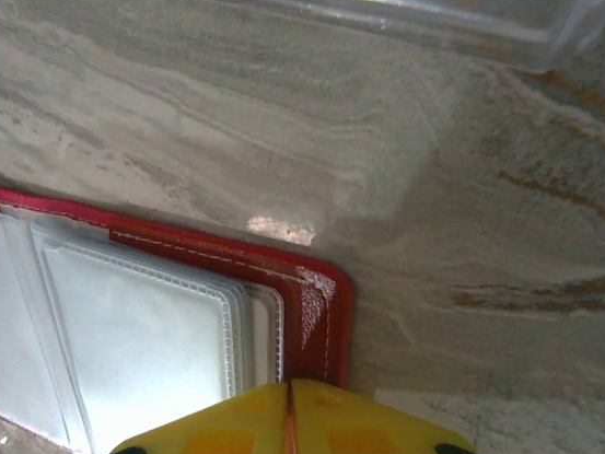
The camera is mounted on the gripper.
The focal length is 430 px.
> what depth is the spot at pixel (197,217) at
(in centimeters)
Estimated at 8.9 cm.
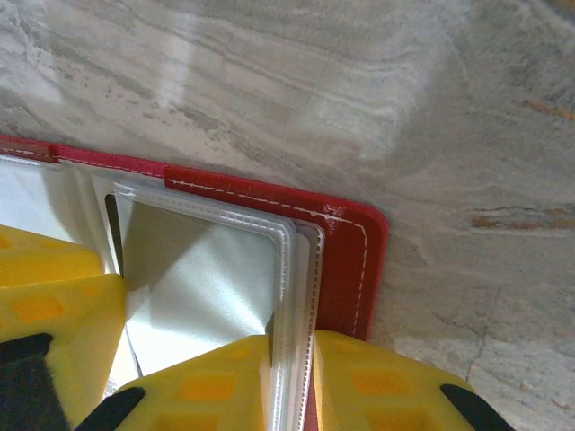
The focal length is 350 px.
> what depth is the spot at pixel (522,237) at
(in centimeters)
Estimated at 6.5 cm.
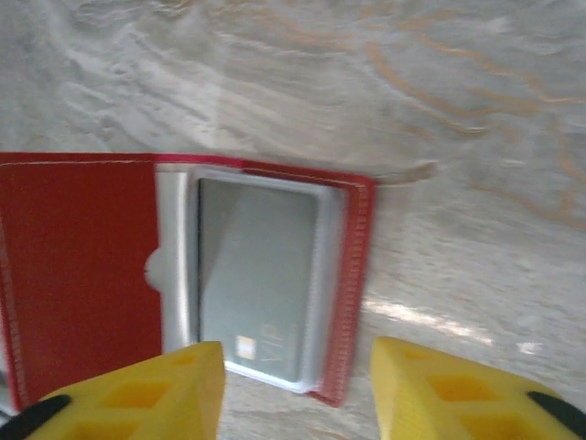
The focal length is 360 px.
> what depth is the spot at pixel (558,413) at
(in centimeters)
Estimated at 5.6 cm.
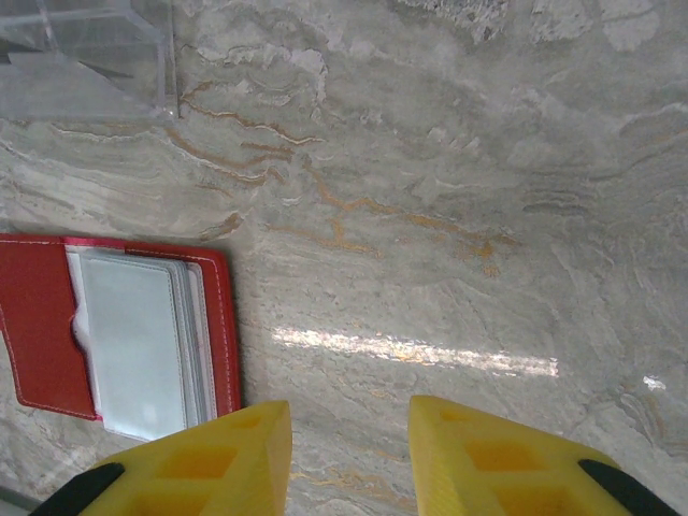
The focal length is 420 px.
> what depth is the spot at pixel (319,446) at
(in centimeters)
Estimated at 18.3 cm.
